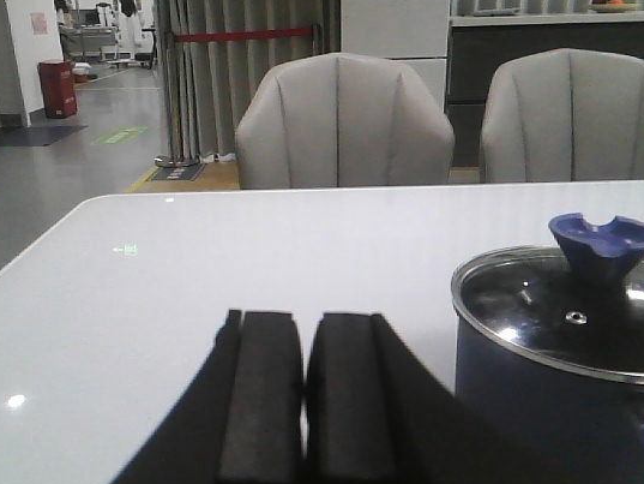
<question>Do you think the spot at (609, 448) or the spot at (155, 384) is closer to the camera?
1: the spot at (609, 448)
2: the spot at (155, 384)</question>
<answer>1</answer>
<question>Please tell me the depth of the spot at (260, 91) as seen from the camera.
1: 0.89 m
2: 1.30 m</question>
<answer>2</answer>
<question>camera to the spot at (341, 203) distance pls
1: 2.16 m
2: 1.35 m
3: 0.84 m
4: 0.53 m</question>
<answer>3</answer>
<question>Which is the far one, the spot at (509, 390) or the spot at (338, 223)?
1: the spot at (509, 390)
2: the spot at (338, 223)</question>
<answer>2</answer>
<question>For this image, is the spot at (536, 144) less than 2 m away from the camera?
1: No
2: Yes</question>
<answer>2</answer>
